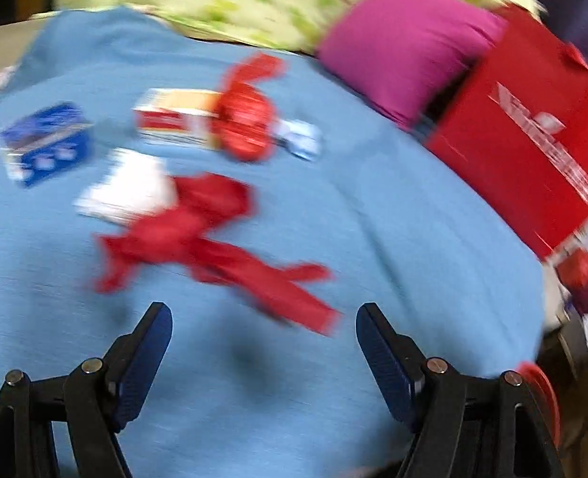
Prompt: What's the camera depth reading for the red wrapper @ (245, 118), in inches?
Response: The red wrapper @ (245, 118) is at a depth of 10.0 inches.

Prompt: how about the small pale wrapper @ (300, 139), is it farther than 9 inches from the camera
Response: Yes

Prompt: What's the distance between the blue-and-white packet @ (44, 142) and the crumpled red plastic bag @ (169, 234), in inches?
Response: A string stretched from the blue-and-white packet @ (44, 142) to the crumpled red plastic bag @ (169, 234) would measure 6.4 inches.

Prompt: dist the small pale wrapper @ (300, 139) to the pink cushion @ (401, 47), in inches?
Response: The estimated distance from the pink cushion @ (401, 47) to the small pale wrapper @ (300, 139) is 14.1 inches.

Prompt: For this image, determine the depth of the blue cloth @ (382, 208). I need it in inches.
Response: The blue cloth @ (382, 208) appears at a camera distance of 12.1 inches.

